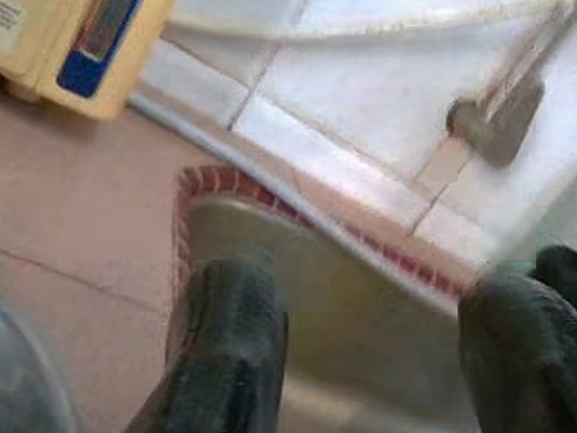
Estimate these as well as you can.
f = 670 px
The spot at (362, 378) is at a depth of 0.54 metres.
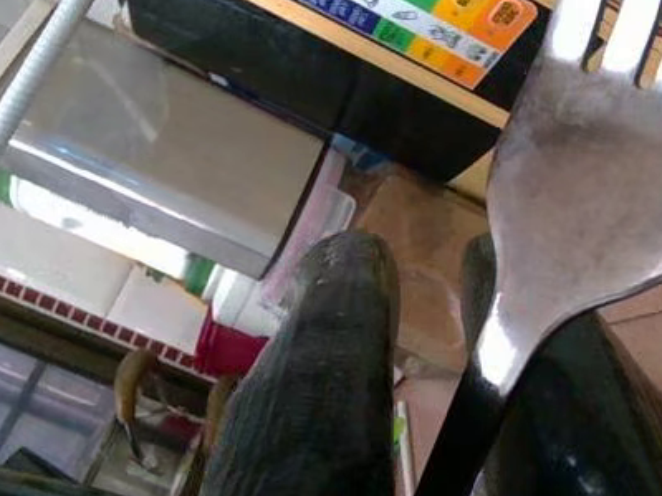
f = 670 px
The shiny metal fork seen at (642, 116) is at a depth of 0.07 metres.
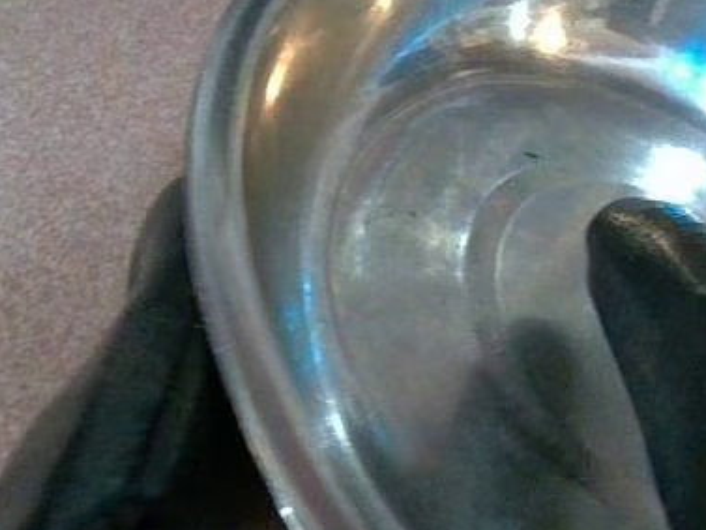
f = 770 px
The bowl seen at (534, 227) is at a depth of 0.14 metres.
